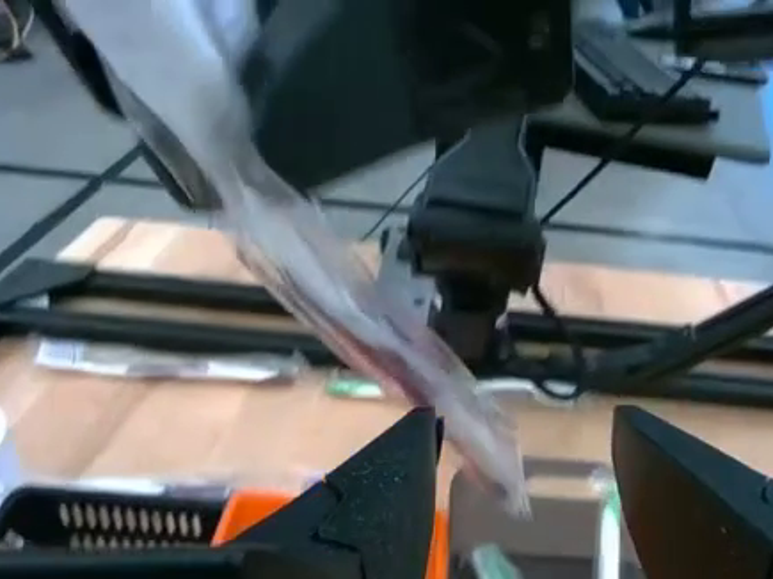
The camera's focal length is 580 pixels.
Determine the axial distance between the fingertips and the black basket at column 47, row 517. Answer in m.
0.145m

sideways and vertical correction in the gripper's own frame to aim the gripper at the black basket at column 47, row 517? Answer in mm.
228mm left, 139mm down

